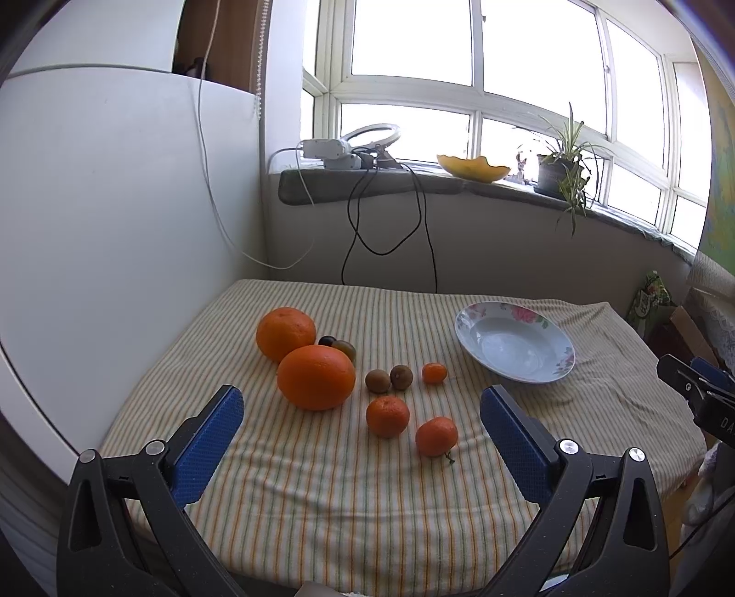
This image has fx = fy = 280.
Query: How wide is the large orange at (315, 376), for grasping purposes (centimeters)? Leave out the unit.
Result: 7.5
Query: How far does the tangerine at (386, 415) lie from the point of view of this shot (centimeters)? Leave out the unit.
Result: 23.1
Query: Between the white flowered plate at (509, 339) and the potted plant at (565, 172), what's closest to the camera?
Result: white flowered plate
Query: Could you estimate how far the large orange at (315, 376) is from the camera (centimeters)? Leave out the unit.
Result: 24.6
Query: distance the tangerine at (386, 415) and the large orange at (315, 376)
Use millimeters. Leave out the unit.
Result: 72
